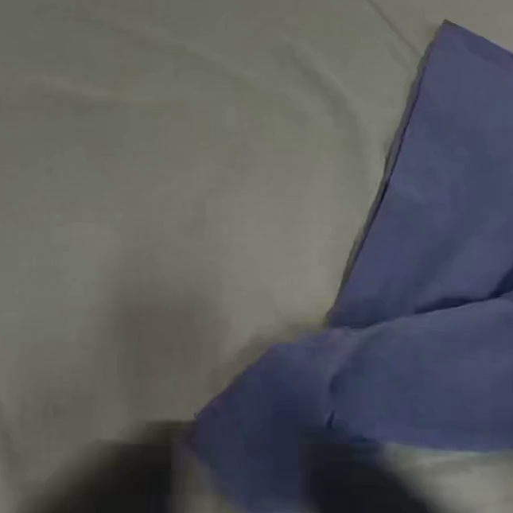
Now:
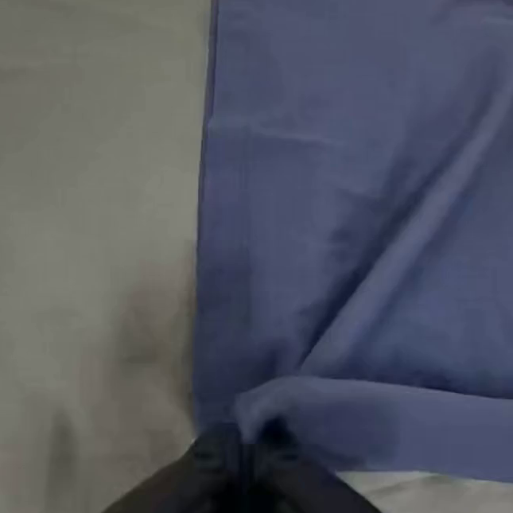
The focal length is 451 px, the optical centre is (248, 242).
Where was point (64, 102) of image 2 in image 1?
[161, 175]
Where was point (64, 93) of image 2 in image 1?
[159, 163]
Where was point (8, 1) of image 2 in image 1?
[70, 31]
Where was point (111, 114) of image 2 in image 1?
[217, 195]
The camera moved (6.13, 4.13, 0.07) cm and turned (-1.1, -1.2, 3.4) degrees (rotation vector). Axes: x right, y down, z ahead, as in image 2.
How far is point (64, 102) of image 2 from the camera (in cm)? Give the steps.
Same point in image 1: (161, 175)
Lens distortion: too large to triangulate
Depth by eye: about 23.4 cm
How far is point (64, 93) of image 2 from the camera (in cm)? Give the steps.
Same point in image 1: (159, 163)
Lens distortion: too large to triangulate
Depth by eye: about 23.8 cm
